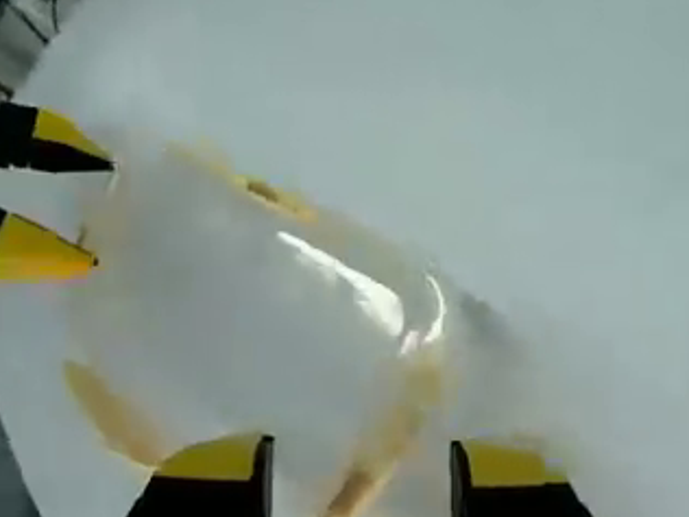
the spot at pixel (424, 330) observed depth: 19.7 cm
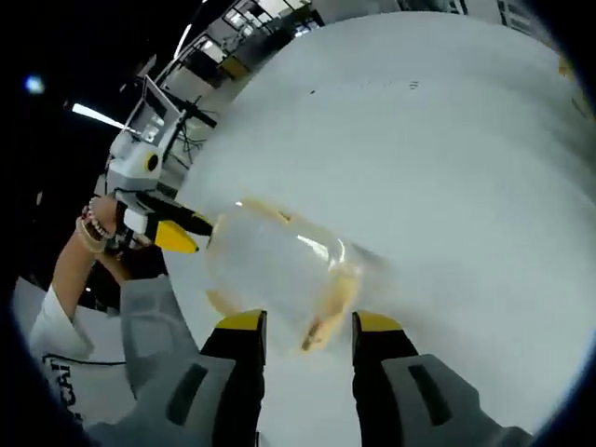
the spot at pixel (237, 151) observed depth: 43.8 cm
